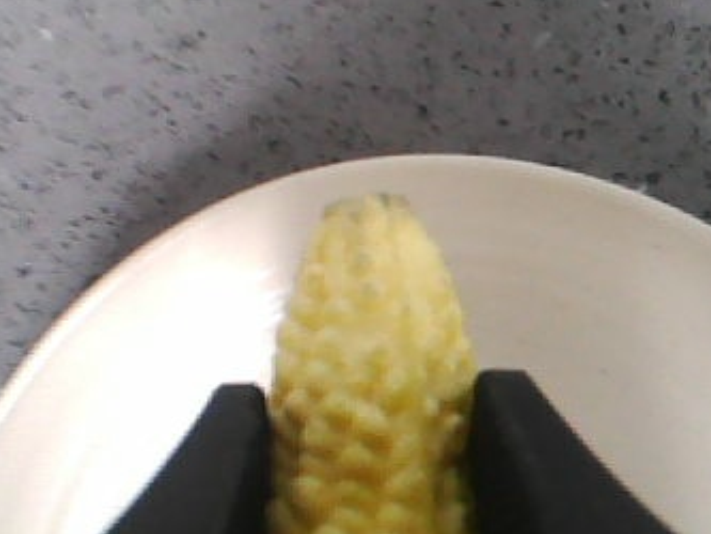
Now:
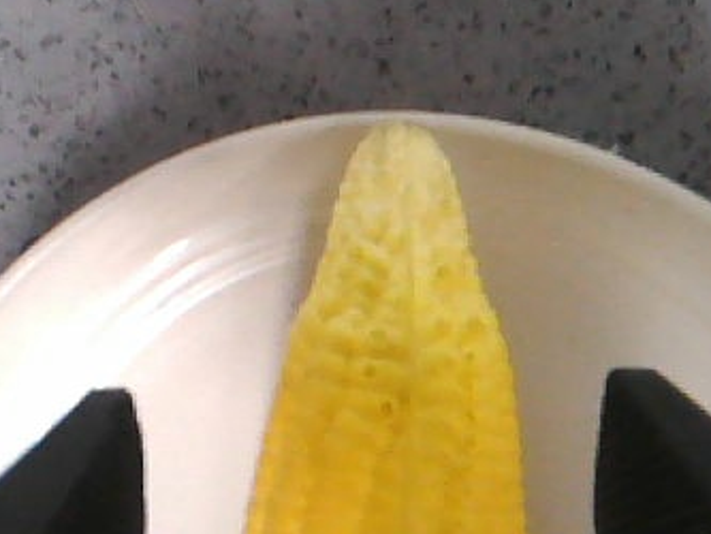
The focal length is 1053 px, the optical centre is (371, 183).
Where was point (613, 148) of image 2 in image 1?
[641, 187]
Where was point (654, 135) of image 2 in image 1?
[679, 175]
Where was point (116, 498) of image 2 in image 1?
on the gripper
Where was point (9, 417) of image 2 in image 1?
[76, 441]
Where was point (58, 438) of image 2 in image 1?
on the gripper
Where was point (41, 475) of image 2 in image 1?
on the gripper
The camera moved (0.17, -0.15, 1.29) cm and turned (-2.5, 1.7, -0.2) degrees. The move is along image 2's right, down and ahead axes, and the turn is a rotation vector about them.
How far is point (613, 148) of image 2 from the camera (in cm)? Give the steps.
Match in image 1: (641, 187)
Lens distortion: small
Corrected for the turn = (641, 187) rotated by (2.5, -1.7, 0.2) degrees = (608, 142)
Shift in y = 142 − 148 = -6 px, too small to triangulate
Depth by eye ≈ 18.8 cm
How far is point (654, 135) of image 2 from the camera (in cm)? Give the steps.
Match in image 1: (679, 175)
Lens distortion: small
Corrected for the turn = (679, 175) rotated by (2.5, -1.7, 0.2) degrees = (646, 130)
Shift in x = 646 − 654 = -8 px, too small to triangulate
Depth by eye ≈ 18.8 cm
